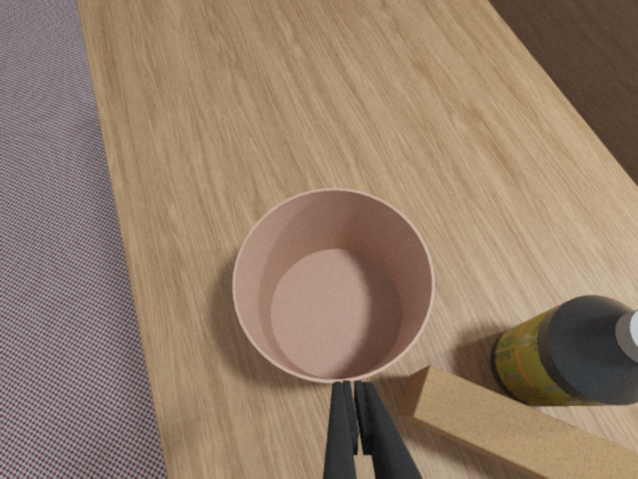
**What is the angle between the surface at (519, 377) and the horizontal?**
90 degrees

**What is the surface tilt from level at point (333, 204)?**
88 degrees

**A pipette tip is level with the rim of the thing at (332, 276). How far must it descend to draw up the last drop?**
110 mm

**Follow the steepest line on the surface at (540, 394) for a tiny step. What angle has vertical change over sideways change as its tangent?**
90 degrees

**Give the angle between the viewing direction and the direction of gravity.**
23 degrees

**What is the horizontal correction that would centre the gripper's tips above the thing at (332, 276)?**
85 mm

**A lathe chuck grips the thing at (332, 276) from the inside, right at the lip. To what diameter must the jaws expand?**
143 mm

